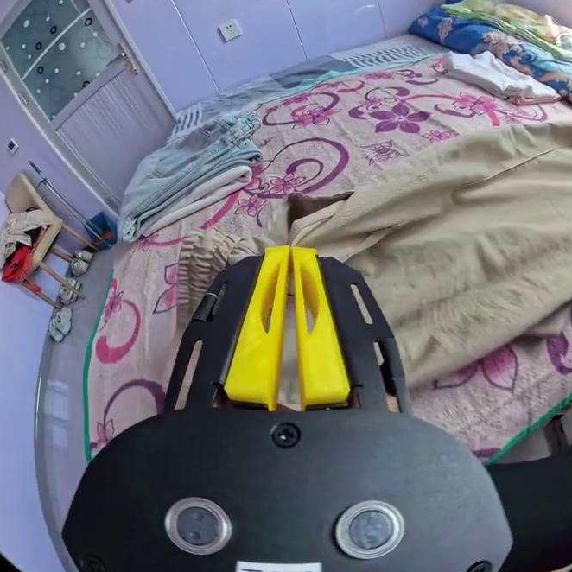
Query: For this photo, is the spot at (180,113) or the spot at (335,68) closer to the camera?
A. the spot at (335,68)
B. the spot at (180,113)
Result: A
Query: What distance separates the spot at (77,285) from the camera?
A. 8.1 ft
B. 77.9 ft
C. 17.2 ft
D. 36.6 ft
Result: A
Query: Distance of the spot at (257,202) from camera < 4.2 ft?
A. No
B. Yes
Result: B
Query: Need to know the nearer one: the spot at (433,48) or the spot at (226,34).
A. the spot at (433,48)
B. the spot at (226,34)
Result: A
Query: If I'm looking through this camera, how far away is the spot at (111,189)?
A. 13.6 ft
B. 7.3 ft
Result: B
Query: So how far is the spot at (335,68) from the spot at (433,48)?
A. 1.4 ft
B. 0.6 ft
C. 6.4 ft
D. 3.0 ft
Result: D
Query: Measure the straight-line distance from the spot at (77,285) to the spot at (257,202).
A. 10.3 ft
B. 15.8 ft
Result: A
